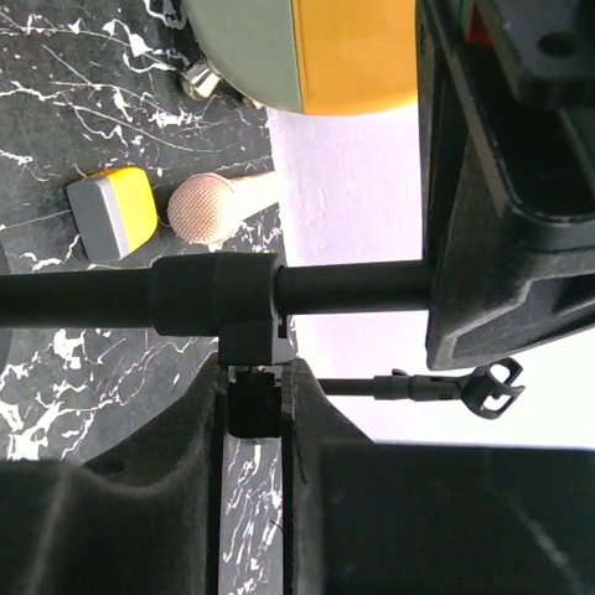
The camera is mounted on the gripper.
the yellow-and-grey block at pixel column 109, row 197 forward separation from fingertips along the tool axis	5.4 inches
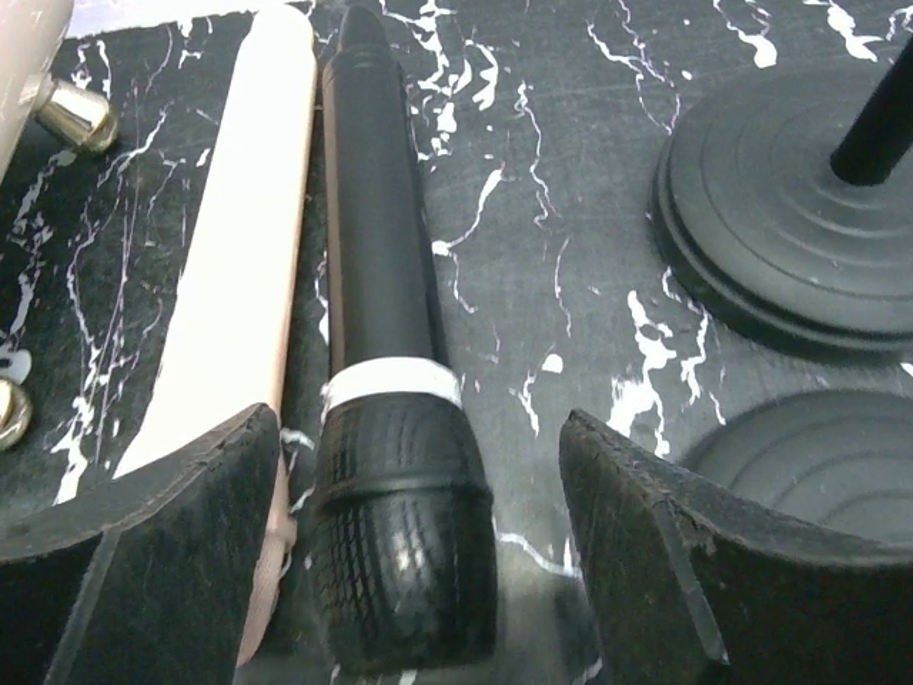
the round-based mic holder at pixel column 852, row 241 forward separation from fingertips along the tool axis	2.2 inches
